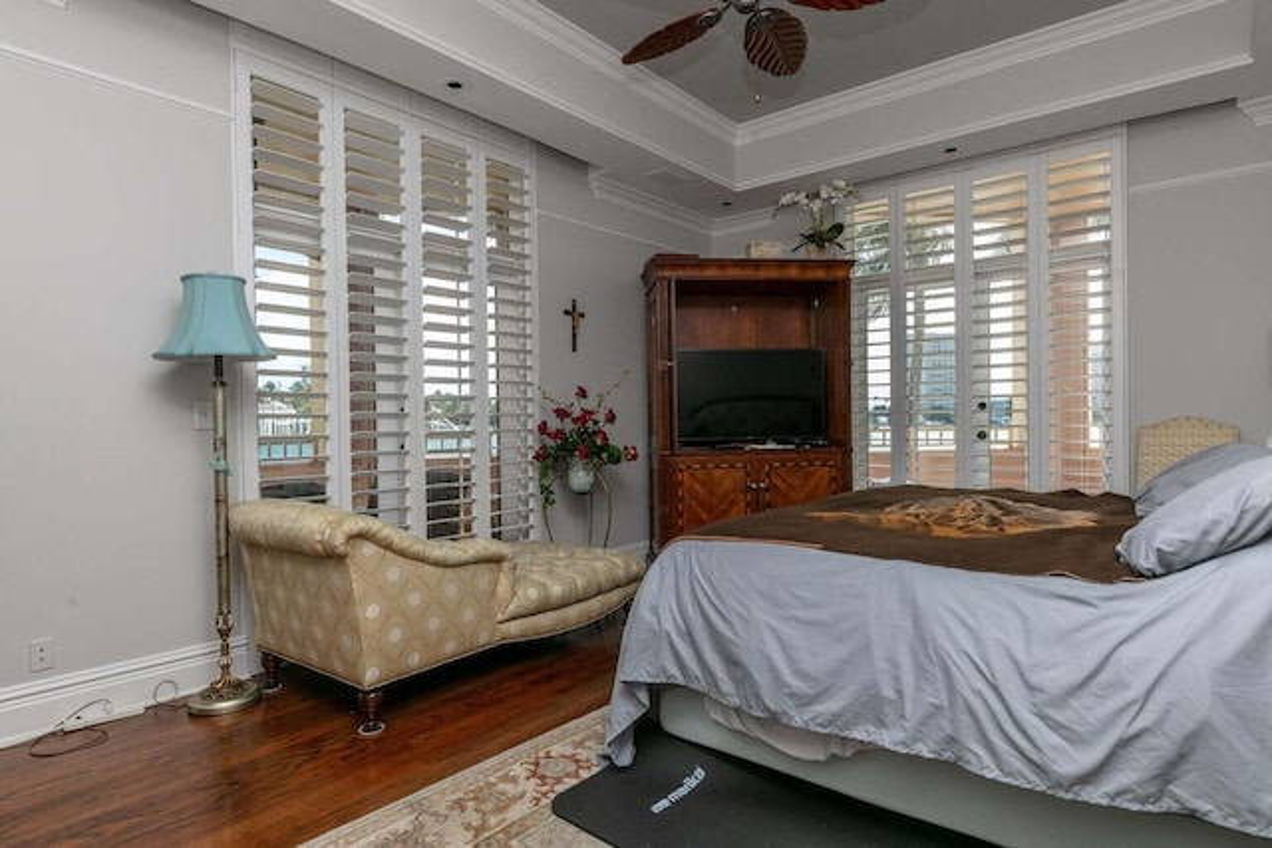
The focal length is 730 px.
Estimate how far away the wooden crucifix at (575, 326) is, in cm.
484.8
